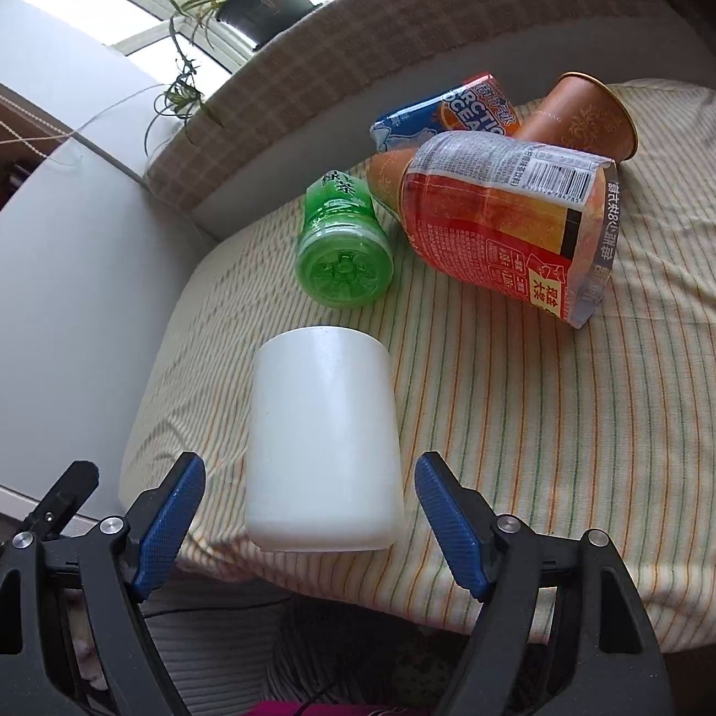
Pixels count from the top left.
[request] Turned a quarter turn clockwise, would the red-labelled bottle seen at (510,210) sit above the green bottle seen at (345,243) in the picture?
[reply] no
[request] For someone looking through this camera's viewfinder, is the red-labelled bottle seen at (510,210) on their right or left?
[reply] right
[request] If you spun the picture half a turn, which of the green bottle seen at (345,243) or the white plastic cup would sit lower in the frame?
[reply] the green bottle
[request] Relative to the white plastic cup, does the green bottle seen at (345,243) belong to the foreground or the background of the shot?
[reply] the background
